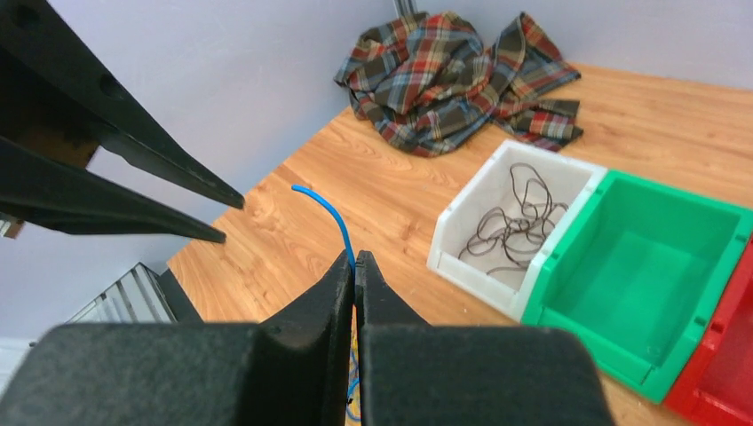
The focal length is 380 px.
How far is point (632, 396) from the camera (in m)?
0.335
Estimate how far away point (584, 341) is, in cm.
33.6
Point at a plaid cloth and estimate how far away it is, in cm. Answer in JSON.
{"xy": [432, 84], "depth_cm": 65.2}
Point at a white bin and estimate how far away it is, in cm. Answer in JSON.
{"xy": [571, 177], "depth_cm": 42.3}
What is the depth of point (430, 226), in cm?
52.4
